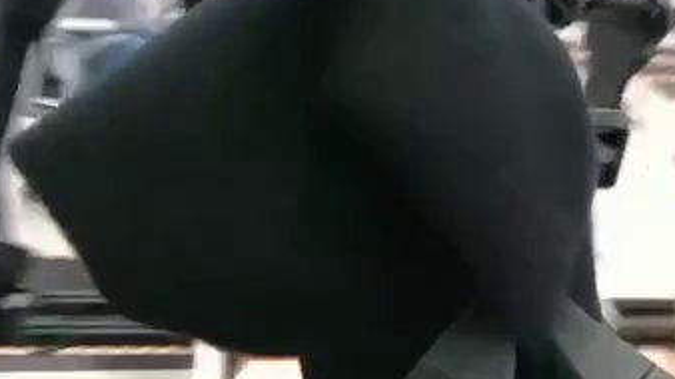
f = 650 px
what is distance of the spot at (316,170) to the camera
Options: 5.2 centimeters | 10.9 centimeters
10.9 centimeters
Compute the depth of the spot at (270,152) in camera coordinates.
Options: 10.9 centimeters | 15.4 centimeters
10.9 centimeters
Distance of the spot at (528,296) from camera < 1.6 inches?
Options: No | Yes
No
